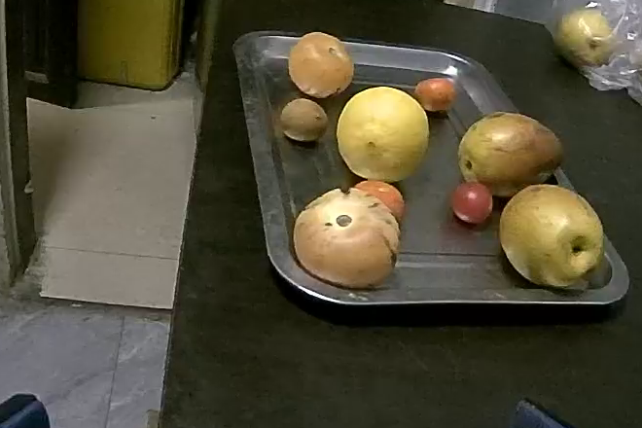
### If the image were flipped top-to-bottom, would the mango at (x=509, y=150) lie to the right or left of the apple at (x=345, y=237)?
right

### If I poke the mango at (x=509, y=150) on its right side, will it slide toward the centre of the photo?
yes

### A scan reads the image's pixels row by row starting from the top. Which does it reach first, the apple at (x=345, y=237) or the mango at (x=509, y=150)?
the mango

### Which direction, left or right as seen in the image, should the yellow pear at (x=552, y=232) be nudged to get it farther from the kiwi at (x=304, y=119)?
right

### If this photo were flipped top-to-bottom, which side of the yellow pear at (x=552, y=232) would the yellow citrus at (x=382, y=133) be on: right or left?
left

